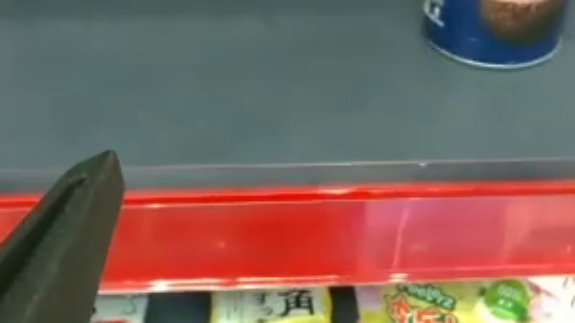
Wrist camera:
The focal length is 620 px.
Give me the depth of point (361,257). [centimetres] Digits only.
22.8
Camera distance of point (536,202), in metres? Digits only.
0.220
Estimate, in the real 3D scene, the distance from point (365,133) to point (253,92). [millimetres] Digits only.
54
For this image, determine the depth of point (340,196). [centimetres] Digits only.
21.9
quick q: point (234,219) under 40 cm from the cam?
yes
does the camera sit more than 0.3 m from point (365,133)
no
